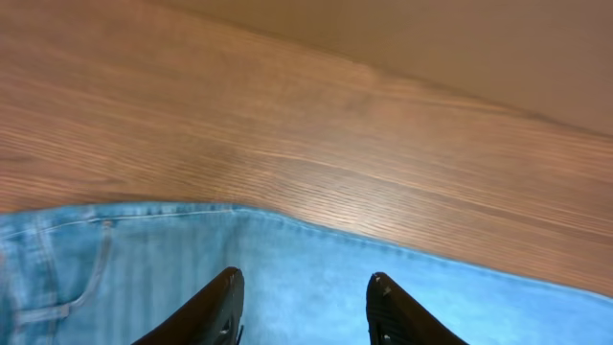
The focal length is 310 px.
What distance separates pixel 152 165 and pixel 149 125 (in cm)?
5.4

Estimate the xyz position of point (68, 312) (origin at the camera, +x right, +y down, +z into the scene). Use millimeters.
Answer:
(-275, 161, 354)

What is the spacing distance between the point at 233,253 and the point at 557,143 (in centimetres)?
51.6

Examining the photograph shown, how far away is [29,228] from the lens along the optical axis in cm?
36.2

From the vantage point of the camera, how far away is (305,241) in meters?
0.405

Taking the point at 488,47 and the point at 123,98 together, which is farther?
the point at 123,98

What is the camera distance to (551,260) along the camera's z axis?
44.6cm

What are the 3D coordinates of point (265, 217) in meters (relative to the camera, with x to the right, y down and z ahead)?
(-0.054, 0.057, 0.403)

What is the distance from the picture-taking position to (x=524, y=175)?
46.5 cm

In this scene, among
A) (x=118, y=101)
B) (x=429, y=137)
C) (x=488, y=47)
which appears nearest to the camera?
(x=488, y=47)

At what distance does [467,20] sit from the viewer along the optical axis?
329 millimetres

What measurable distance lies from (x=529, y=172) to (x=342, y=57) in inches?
13.01

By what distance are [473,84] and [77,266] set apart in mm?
567

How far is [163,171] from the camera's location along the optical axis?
39.7cm

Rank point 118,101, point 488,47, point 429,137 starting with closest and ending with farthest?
1. point 488,47
2. point 118,101
3. point 429,137

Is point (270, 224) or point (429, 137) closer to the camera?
point (270, 224)

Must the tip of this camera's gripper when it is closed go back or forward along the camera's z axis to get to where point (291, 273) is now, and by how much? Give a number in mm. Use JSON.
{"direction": "forward", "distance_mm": 299}

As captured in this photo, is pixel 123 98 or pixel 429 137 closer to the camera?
pixel 123 98

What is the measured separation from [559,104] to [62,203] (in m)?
0.672

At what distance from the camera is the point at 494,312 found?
1.380ft

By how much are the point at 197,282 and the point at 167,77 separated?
0.272 m

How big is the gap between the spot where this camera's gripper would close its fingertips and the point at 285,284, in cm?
31.6

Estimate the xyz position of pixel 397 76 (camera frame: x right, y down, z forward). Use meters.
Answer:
(0.134, -0.145, 0.465)

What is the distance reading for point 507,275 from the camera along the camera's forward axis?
43.3cm

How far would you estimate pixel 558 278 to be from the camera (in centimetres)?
44.3

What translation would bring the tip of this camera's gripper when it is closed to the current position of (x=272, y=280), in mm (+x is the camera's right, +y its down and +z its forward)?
(-43, 101, 295)

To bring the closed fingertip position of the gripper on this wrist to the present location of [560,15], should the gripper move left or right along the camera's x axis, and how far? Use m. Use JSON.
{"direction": "right", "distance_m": 0.242}
